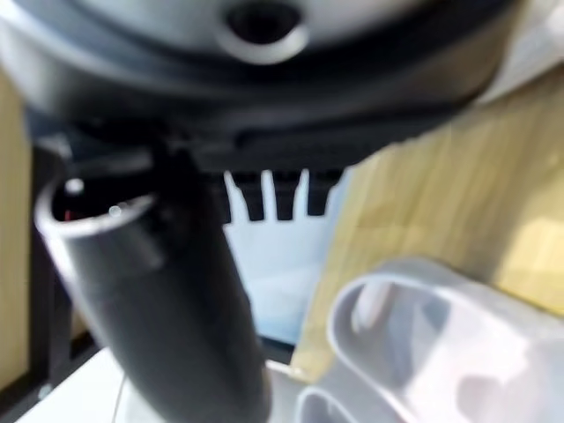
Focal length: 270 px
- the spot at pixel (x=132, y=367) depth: 0.076 m
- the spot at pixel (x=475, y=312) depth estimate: 0.145 m
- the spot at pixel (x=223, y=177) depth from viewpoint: 0.126 m
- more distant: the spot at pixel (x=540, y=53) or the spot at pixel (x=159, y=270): the spot at pixel (x=540, y=53)
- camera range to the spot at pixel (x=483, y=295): 0.145 m
